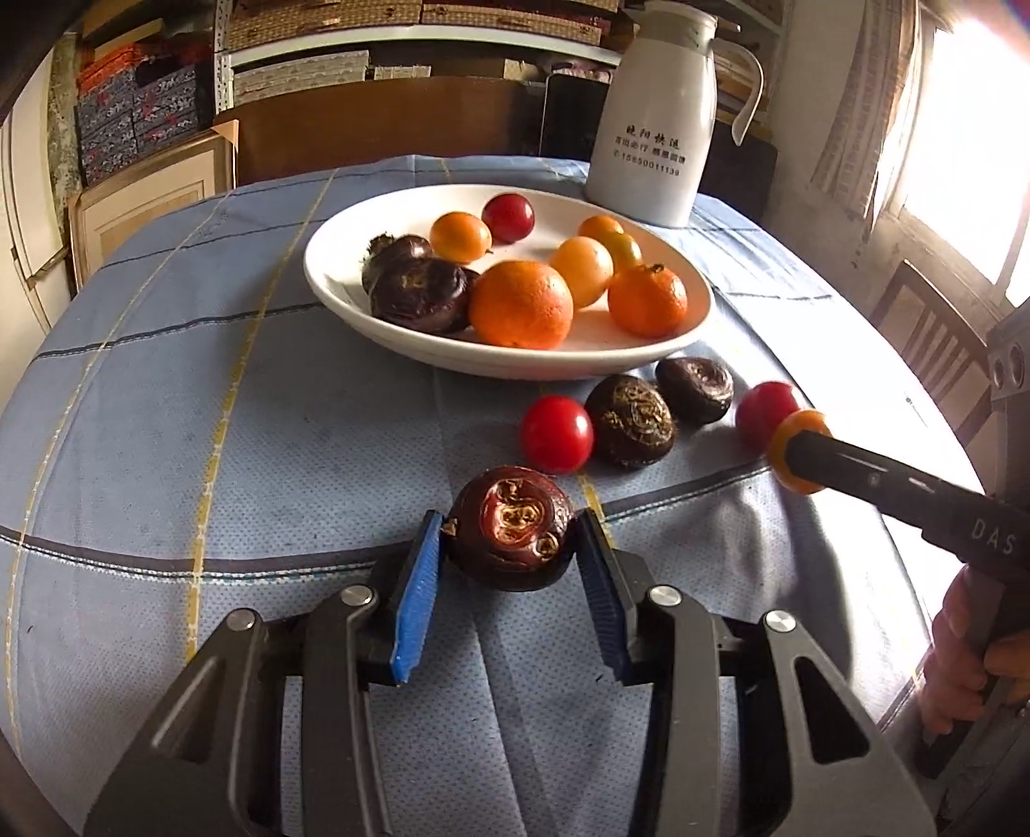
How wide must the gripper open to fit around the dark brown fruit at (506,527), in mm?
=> That'd be about 38 mm.
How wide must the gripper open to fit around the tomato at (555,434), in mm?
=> That'd be about 28 mm.
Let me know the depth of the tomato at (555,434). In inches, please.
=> Approximately 5.7 in.
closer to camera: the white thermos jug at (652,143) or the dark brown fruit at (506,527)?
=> The dark brown fruit.
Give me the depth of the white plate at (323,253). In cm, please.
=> It's roughly 20.1 cm from the lens.
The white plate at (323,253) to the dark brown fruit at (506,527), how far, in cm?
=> Around 19.3 cm, point to point.
